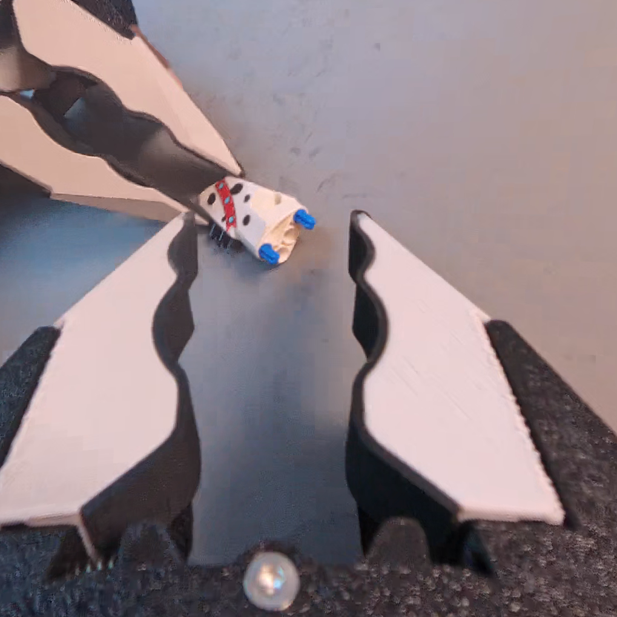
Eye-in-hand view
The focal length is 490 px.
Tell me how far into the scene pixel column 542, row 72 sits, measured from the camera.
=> 15.7 cm
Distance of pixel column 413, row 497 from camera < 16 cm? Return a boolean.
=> true
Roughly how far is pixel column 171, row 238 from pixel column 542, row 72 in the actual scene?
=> 13.1 cm
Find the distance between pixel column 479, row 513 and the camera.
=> 6.7 cm
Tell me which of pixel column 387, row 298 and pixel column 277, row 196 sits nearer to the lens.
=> pixel column 387, row 298
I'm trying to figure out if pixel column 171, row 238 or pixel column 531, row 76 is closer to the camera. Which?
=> pixel column 171, row 238
